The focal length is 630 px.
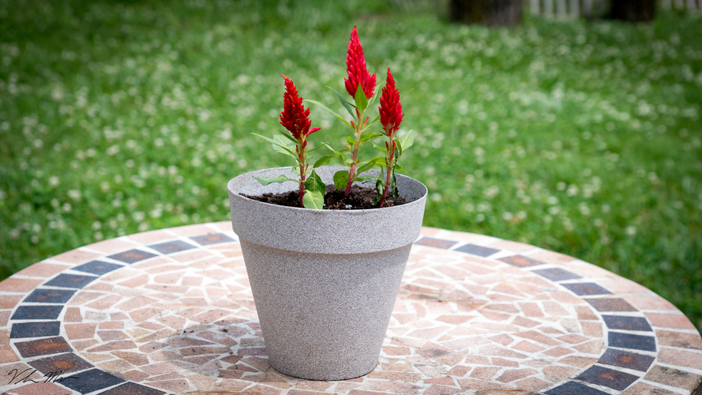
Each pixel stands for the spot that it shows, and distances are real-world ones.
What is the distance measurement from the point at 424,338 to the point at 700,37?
33.2 feet

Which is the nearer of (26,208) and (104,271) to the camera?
(104,271)

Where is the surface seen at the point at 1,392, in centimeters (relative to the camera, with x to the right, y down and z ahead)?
(-112, 62, 202)

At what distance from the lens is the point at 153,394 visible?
6.76 feet

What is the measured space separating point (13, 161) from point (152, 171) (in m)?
1.20

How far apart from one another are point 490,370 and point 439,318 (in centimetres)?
49

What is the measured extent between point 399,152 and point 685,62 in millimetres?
8775

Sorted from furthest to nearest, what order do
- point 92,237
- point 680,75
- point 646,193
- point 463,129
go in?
point 680,75 → point 463,129 → point 646,193 → point 92,237

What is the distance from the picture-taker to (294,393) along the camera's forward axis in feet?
7.09

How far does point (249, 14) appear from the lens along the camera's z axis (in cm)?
1000

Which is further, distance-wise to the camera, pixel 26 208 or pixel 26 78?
pixel 26 78

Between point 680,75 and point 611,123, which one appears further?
point 680,75

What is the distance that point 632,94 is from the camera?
8.10m

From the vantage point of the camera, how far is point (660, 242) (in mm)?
4715

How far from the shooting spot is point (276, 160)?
5746 millimetres

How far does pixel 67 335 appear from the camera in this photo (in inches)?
96.4

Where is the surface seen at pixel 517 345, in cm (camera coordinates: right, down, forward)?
(69, 61, 261)

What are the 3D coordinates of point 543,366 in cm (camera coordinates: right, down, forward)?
(74, 65, 242)

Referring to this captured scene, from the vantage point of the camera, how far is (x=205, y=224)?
3850 mm

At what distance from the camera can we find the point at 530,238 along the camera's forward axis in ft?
15.5

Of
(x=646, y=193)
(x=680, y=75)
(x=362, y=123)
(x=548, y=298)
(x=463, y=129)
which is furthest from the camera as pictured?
(x=680, y=75)

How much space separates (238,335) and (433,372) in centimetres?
83

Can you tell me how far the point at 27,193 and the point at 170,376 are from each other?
3.30 meters
